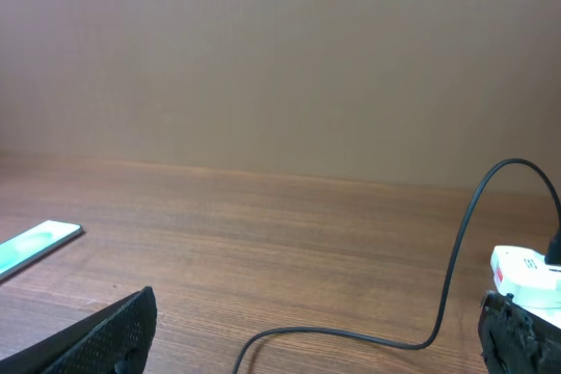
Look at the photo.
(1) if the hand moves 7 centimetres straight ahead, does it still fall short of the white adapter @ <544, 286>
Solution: Yes
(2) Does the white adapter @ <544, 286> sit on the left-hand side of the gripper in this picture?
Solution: No
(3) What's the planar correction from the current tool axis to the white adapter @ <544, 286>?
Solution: Right by 20.2 centimetres; down by 13.5 centimetres
